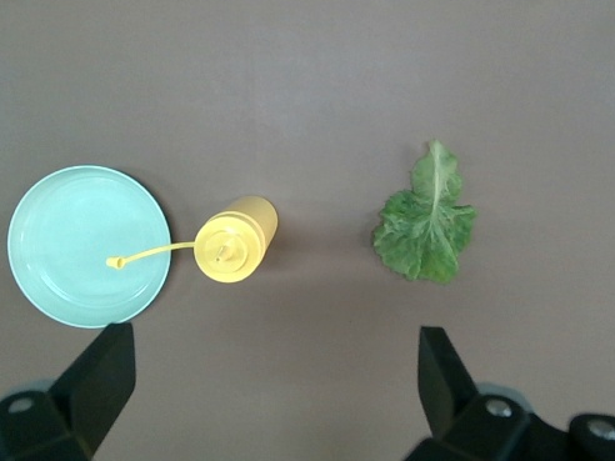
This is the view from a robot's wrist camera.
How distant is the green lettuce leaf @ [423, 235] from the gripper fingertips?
17.4 in
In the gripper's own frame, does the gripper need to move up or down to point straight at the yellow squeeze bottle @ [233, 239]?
down
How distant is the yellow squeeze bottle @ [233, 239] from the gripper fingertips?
10.8 in
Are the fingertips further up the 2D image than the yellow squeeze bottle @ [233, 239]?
no
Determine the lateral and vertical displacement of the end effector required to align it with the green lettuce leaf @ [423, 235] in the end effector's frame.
right: 5.8 in and down: 3.0 in
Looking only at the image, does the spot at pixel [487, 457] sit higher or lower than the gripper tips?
lower
